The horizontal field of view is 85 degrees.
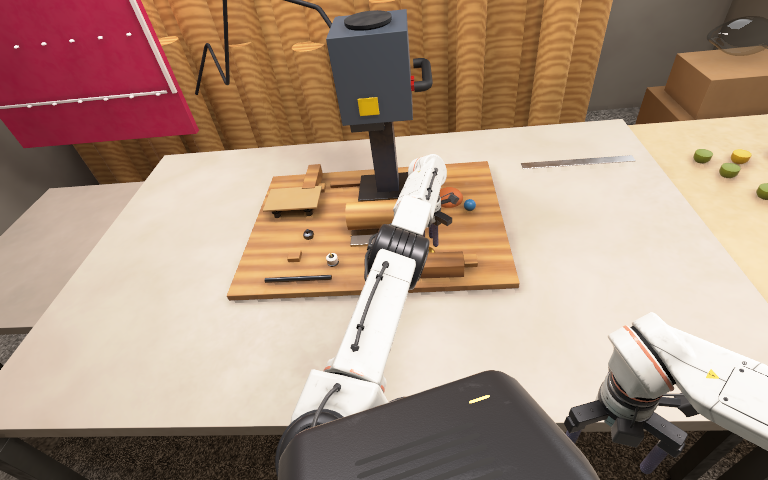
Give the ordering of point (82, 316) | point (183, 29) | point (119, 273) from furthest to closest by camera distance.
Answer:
point (183, 29), point (119, 273), point (82, 316)

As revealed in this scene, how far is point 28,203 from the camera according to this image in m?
2.67

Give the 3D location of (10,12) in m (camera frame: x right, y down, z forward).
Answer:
(-1.544, -0.940, 1.749)

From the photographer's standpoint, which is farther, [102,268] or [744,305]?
[102,268]

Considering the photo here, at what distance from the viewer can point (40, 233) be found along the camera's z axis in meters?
1.84

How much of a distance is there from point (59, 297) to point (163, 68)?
1060mm

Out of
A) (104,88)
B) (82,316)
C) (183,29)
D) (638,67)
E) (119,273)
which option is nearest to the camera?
(82,316)

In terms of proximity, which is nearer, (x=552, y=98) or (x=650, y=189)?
(x=650, y=189)

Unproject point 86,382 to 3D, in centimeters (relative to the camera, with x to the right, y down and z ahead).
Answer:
(-81.2, 38.9, 115.6)

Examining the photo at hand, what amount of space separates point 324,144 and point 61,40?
1.19 meters

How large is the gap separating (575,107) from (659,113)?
60.4 centimetres

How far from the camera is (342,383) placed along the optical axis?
580 mm

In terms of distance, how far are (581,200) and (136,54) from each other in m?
1.93

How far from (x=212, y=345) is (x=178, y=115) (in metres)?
1.33

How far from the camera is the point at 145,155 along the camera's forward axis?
2.81 meters

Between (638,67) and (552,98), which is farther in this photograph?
(638,67)

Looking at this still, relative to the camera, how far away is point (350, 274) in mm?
1309

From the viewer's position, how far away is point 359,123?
1.31 meters

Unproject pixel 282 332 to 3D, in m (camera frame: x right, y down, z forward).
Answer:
(-0.289, 0.264, 1.207)

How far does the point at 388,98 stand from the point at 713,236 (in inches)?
42.37

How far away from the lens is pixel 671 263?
1.24 meters

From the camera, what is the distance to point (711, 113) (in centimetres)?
228.4

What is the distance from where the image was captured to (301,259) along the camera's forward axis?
4.533ft
